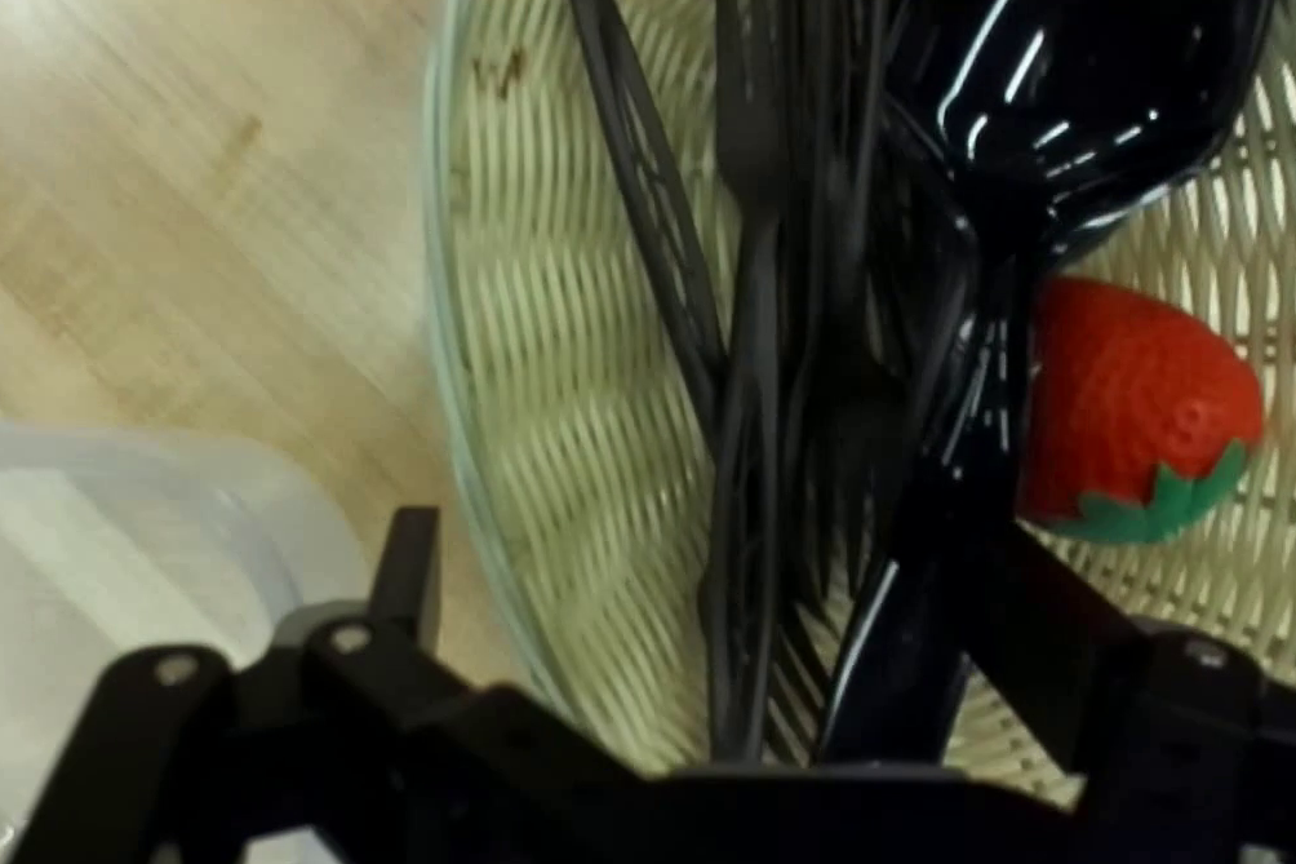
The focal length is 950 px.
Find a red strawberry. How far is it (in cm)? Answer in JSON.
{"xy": [1146, 404], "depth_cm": 15.4}
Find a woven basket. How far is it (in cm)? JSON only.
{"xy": [585, 472], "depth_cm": 19.9}
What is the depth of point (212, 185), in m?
0.228
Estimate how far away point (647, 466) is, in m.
0.211
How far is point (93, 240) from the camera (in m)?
0.236
